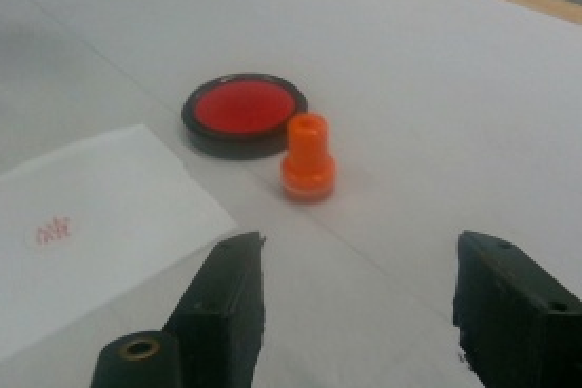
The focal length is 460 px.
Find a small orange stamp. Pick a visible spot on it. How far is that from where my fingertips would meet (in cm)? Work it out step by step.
Where the fingertips would meet: at (355, 268), depth ≈ 11.2 cm
Small orange stamp: at (308, 157), depth ≈ 20.4 cm
Ahead = object depth - fingertip depth = 20.4 - 11.2 = 9.2 cm
Right of the fingertips ≈ -1.4 cm
Down from the fingertips ≈ -4.4 cm
Distance = √(ahead² + right² + down²) = √(9.2² + (-1.4)² + (-4.4)²) = 10.3 cm
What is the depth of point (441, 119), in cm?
26.7
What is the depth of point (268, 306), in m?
0.18
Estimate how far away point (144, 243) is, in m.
0.20
